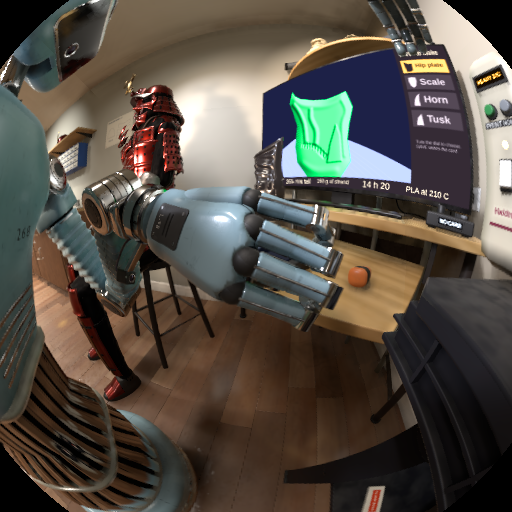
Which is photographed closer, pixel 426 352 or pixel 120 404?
pixel 426 352

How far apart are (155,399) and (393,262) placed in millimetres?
1103

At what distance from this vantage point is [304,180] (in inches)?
32.07

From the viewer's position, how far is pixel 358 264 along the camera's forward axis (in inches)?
14.83

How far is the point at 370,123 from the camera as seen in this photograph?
1.603 ft

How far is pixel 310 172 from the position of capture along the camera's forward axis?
776 mm

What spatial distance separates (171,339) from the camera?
3.558ft

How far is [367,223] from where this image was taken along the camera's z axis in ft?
1.251

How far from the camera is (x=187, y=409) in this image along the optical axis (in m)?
0.637

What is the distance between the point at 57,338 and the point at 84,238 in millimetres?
1438

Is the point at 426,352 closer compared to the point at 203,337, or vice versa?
the point at 426,352

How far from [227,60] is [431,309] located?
1.816m

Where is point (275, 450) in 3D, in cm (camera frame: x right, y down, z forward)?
(7.7, 76.8, 47.0)

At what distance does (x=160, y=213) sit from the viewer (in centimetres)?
14.9

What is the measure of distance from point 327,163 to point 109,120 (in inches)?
84.28

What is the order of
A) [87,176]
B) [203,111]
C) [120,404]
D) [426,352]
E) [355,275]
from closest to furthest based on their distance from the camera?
1. [426,352]
2. [355,275]
3. [120,404]
4. [203,111]
5. [87,176]

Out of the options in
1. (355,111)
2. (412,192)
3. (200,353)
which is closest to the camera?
(412,192)

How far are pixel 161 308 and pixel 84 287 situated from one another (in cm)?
100.0

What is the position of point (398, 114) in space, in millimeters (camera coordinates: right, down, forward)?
(485, -481, 390)

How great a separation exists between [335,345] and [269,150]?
115.9 cm

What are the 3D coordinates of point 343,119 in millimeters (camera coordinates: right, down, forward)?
(349, -545, 569)

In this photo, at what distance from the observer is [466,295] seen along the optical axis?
0.260 ft

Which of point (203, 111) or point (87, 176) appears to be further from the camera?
point (87, 176)
